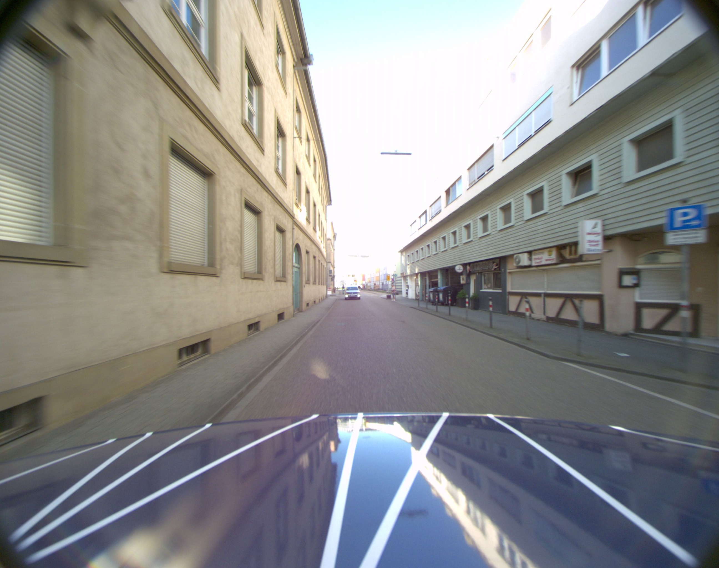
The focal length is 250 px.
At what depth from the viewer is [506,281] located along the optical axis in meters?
12.4

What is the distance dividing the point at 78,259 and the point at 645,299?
1198cm

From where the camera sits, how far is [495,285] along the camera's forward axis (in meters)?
13.6

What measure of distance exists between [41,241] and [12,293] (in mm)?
601

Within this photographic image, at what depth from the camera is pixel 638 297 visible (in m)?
7.17

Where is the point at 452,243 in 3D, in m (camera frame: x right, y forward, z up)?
(6.54, 17.94, 3.03)

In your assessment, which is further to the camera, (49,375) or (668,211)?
(668,211)

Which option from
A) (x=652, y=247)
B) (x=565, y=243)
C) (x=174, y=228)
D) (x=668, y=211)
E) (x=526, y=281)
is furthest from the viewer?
(x=526, y=281)

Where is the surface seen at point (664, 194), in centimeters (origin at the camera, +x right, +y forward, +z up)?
(713, 592, 216)

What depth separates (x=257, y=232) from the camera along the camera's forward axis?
819cm

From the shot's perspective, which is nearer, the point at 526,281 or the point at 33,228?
the point at 33,228

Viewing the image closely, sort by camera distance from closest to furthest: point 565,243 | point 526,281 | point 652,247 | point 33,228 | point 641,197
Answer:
point 33,228 < point 641,197 < point 652,247 < point 565,243 < point 526,281

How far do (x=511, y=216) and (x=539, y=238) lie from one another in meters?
2.37

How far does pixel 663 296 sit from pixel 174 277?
38.3ft

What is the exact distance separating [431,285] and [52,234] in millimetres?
24510

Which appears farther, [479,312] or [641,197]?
[479,312]

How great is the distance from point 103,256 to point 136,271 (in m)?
0.49

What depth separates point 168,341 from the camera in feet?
13.7

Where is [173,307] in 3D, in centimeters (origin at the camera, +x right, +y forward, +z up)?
(-319, 430, -35)

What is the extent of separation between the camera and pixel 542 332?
875 centimetres

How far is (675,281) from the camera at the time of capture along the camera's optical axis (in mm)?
6706

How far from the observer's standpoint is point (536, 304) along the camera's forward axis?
10444 mm

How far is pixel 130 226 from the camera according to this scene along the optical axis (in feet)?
11.5
